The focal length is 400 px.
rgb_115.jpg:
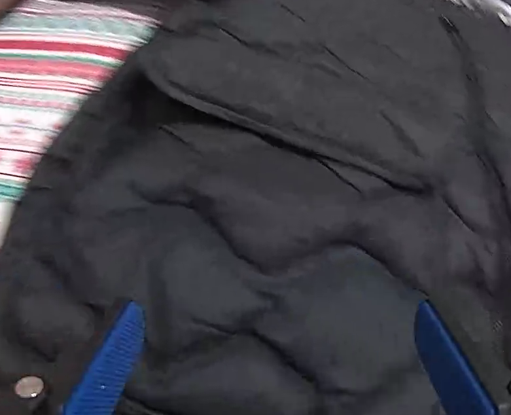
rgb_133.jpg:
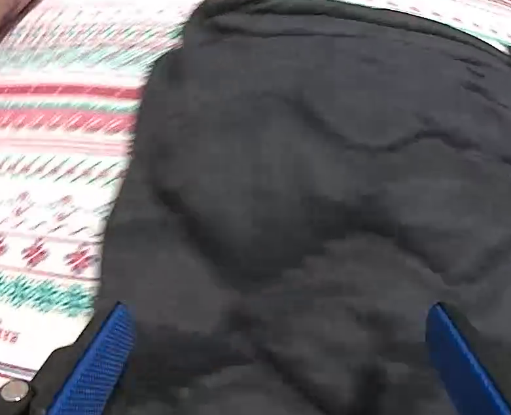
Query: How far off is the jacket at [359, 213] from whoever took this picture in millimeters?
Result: Looks like 192 millimetres.
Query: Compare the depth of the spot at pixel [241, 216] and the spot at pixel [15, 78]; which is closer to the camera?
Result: The spot at pixel [241, 216], it seems.
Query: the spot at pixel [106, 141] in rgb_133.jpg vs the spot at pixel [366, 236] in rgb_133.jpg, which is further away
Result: That would be the spot at pixel [106, 141] in rgb_133.jpg.
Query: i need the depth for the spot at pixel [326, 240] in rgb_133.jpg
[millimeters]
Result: 190 millimetres from the camera.
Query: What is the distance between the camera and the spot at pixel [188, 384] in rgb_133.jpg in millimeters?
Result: It's 159 millimetres away.
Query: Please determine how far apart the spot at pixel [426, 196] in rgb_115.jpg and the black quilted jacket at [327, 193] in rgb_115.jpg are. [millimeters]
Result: ~63 millimetres
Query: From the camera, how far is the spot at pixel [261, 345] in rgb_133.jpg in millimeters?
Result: Roughly 169 millimetres from the viewpoint.
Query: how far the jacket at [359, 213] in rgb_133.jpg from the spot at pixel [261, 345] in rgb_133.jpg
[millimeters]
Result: ~79 millimetres
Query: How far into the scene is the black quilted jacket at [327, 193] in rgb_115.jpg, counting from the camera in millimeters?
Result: It's 196 millimetres away.
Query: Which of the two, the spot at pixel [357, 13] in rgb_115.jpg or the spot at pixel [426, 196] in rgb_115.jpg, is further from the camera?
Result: The spot at pixel [357, 13] in rgb_115.jpg is further away.
